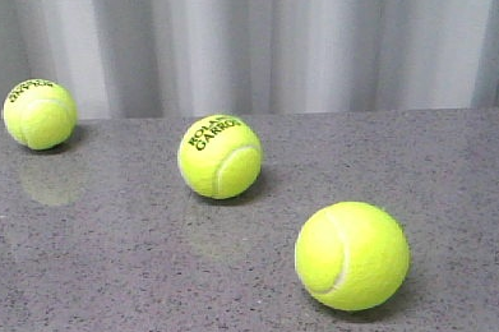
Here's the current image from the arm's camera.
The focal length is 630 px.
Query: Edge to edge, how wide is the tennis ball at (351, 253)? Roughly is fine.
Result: About 7 centimeters
